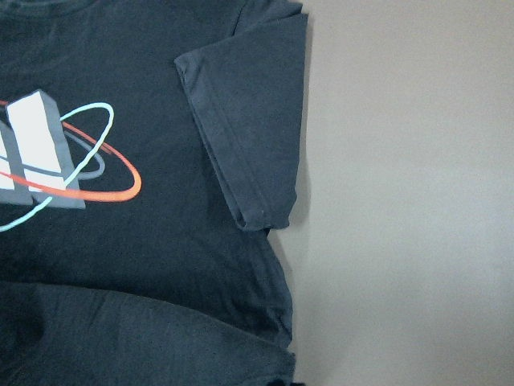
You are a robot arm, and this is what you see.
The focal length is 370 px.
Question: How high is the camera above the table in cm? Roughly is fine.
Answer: The camera is at 35 cm.

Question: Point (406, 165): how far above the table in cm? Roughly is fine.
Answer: It's 0 cm up.

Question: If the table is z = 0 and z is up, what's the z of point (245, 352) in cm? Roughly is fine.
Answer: Its height is 8 cm.

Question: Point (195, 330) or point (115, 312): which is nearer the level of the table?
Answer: Point (115, 312) is lower.

